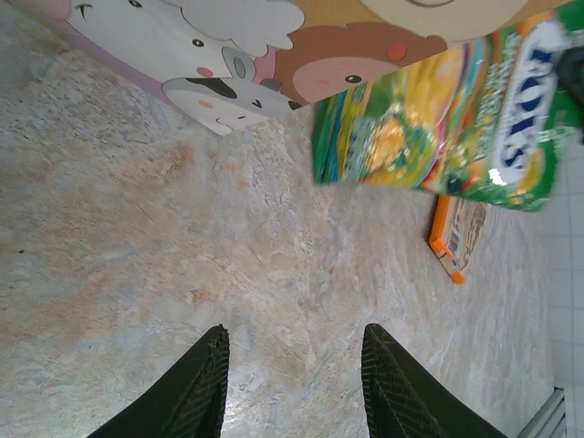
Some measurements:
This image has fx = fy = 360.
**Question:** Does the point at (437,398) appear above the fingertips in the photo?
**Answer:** No.

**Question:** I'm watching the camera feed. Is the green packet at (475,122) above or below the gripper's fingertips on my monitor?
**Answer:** The green packet at (475,122) appears above the gripper's fingertips in the 2D image.

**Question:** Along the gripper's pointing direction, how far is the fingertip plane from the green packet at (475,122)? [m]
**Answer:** The green packet at (475,122) is 0.145 m ahead.

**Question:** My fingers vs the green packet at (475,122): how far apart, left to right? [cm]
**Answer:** It's 10.8 cm to the right.

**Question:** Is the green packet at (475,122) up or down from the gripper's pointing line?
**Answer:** It's up in the gripper's frame.

